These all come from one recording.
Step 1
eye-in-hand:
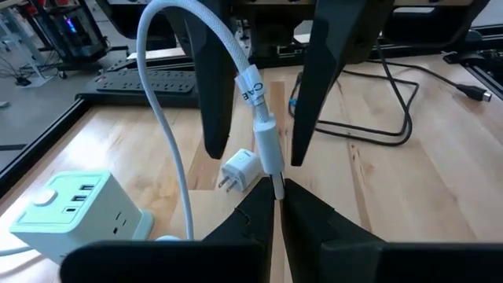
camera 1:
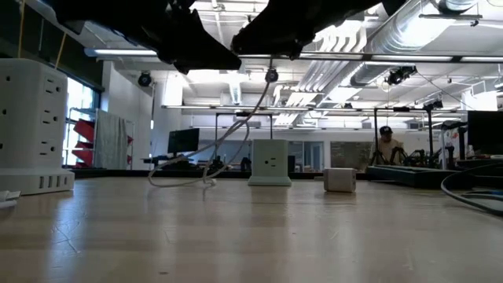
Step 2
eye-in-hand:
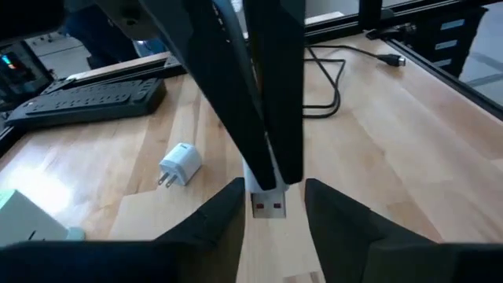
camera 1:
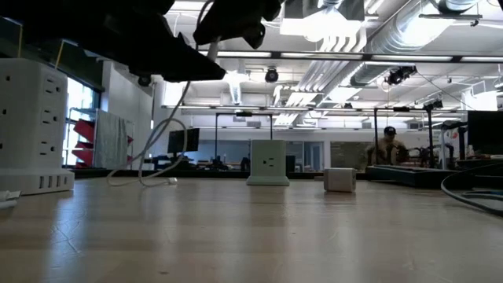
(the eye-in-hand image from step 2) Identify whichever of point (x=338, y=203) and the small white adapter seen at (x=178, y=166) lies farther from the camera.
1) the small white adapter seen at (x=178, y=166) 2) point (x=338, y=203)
1)
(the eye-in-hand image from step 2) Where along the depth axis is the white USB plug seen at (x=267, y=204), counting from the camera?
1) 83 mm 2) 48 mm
1)
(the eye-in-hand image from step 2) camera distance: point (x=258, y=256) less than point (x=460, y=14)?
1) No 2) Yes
2)
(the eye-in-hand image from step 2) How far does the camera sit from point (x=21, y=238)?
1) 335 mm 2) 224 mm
2)
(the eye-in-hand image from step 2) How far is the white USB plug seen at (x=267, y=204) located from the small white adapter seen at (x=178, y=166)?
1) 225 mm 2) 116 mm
1)
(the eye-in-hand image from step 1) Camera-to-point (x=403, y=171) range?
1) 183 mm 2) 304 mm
2)
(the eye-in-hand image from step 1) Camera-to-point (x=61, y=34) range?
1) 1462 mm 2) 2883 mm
2)
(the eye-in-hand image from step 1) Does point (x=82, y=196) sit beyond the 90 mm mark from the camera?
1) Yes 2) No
1)
